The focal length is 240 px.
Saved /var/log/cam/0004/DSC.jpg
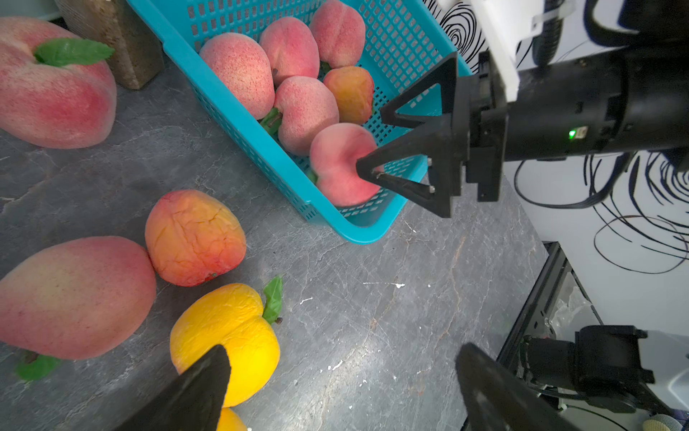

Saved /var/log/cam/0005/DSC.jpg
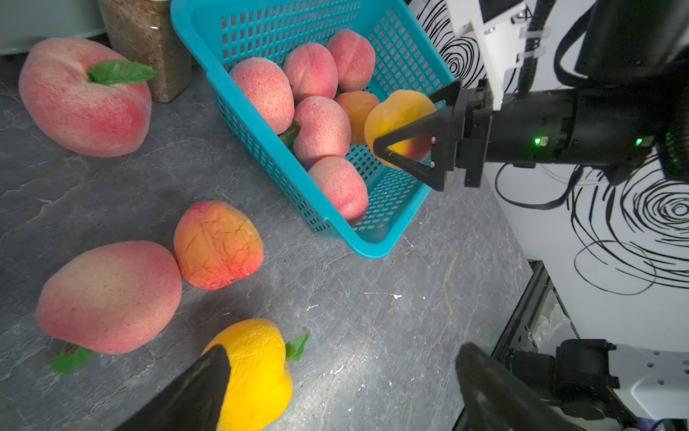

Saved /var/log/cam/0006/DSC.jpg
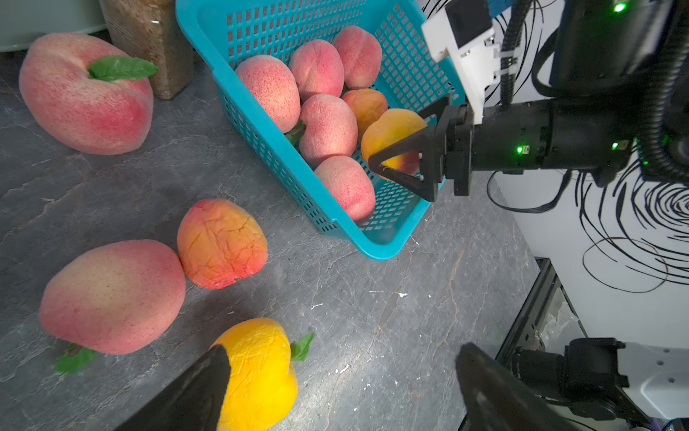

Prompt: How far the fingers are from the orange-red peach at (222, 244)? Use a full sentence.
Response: From the fingertips, the distance to the orange-red peach at (222, 244) comes to 137 mm.

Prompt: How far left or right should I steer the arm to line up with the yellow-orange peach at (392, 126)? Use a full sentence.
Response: Lining my fingers up with the yellow-orange peach at (392, 126) takes a sideways move of 53 mm to the right.

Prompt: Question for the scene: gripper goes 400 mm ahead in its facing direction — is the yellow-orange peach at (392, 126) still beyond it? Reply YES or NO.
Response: NO.

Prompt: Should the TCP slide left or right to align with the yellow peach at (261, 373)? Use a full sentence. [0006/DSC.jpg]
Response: To line up with the yellow peach at (261, 373), the gripper must shift left.

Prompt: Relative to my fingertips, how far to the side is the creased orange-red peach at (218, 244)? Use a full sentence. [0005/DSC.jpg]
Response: Laterally, the creased orange-red peach at (218, 244) lies away from the gripper tips by 98 mm to the left.

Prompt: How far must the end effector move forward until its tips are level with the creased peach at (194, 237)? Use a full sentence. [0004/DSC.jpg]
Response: Along the gripper's pointing direction, the creased peach at (194, 237) lies ahead of the fingertips by 89 mm.

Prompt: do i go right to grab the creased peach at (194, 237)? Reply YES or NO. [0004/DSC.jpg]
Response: NO.

